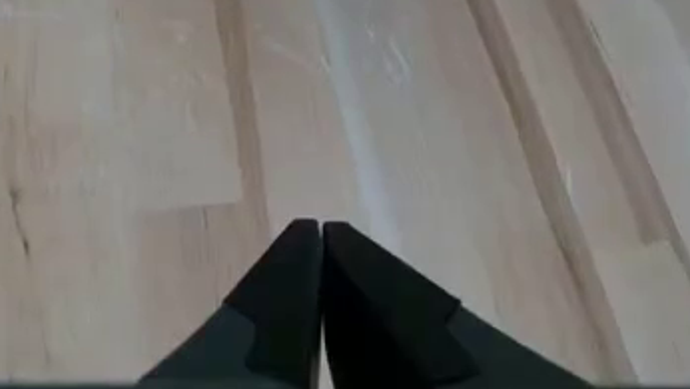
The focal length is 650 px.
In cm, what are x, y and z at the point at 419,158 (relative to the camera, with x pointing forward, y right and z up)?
(26.1, 2.9, 1.5)

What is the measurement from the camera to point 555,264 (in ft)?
0.854

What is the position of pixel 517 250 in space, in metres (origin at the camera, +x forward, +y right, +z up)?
(0.258, 0.065, -0.021)

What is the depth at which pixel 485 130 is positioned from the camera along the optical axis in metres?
0.274

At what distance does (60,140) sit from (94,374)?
8.3 cm

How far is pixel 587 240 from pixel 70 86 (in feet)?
0.685

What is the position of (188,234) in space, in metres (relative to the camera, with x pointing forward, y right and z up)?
(0.224, -0.055, -0.014)

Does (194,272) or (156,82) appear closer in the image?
(194,272)

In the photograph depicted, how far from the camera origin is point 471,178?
0.264 m

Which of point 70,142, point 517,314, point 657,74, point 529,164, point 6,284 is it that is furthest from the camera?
point 657,74

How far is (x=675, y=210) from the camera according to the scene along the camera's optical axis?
0.285m

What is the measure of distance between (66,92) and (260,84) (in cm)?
7.4

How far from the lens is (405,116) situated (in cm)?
26.6

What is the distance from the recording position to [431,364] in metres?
0.064

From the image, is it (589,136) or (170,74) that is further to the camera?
(589,136)

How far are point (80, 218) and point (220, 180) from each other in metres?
0.051

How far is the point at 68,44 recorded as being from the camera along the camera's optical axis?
0.237 metres

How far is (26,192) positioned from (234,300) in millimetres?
170

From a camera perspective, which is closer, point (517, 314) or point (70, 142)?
point (70, 142)

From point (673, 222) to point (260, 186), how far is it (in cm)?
17.1

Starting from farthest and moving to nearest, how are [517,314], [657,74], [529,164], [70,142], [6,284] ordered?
1. [657,74]
2. [529,164]
3. [517,314]
4. [70,142]
5. [6,284]

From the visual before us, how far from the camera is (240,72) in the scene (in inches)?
9.97

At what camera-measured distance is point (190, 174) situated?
0.232m
